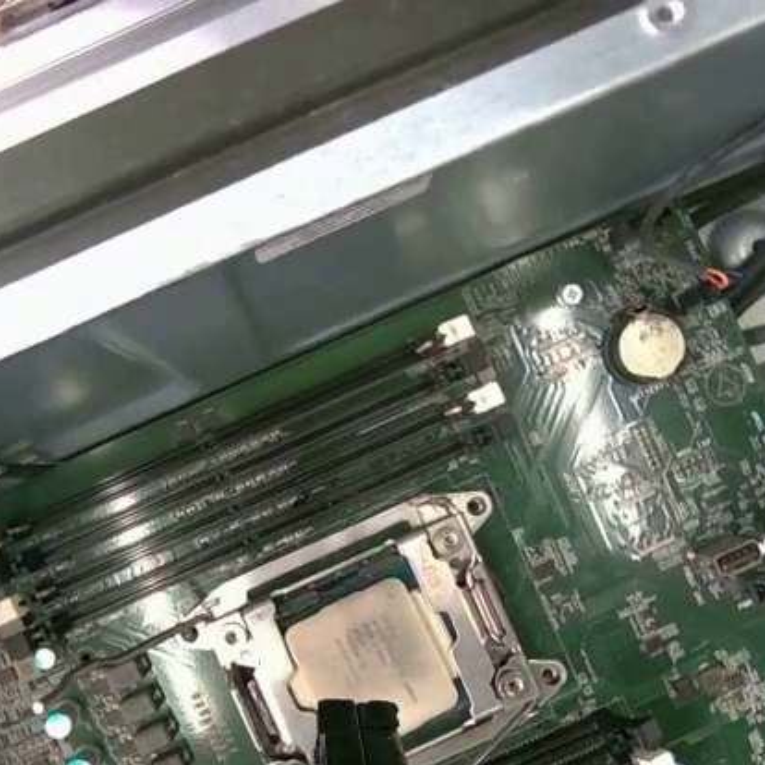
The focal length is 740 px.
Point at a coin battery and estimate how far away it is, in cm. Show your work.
Location: (649, 344)
Opposite edges: (603, 345), (686, 345)
Size in pixels = 686 - 603 = 83 px
Real size ≈ 2.4 cm
Distance = focal length * real size / size in pixels = 740 * 2.4 / 83 = 21.4 cm
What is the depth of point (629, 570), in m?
0.22
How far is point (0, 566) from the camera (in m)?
0.20
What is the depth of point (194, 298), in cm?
12.0
